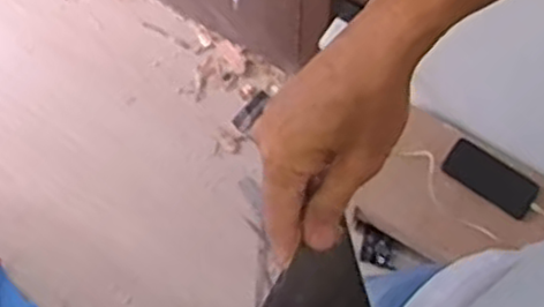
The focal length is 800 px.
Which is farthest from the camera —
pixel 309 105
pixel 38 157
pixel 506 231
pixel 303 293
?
pixel 38 157

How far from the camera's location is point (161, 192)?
167.8 cm

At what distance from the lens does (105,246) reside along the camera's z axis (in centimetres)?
161.4

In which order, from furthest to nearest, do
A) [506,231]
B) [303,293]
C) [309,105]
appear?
1. [506,231]
2. [303,293]
3. [309,105]

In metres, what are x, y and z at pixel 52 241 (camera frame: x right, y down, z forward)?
(-0.440, 0.176, 1.619)

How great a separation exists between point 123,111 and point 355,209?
0.554m

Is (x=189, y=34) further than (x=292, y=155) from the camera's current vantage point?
Yes

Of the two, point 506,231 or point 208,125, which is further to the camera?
point 208,125

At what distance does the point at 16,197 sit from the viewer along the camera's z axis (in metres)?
1.655

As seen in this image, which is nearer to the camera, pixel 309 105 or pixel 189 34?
pixel 309 105

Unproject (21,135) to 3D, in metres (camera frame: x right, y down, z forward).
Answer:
(-0.532, -0.038, 1.706)

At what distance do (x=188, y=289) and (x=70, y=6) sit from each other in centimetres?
72.1

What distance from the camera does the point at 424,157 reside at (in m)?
1.492

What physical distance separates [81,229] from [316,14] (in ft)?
2.088

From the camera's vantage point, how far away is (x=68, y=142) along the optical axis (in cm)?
170.2

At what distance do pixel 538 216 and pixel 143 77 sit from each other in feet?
2.868

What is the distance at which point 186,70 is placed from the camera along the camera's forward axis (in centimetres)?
178.8

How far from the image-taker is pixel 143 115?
5.682 ft

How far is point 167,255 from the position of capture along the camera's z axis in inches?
63.93

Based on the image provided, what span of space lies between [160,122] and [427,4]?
1.371 metres

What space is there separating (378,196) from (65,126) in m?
0.694

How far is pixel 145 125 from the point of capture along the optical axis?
5.663 feet

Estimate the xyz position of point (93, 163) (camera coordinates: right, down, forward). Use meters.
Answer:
(-0.373, 0.020, 1.686)
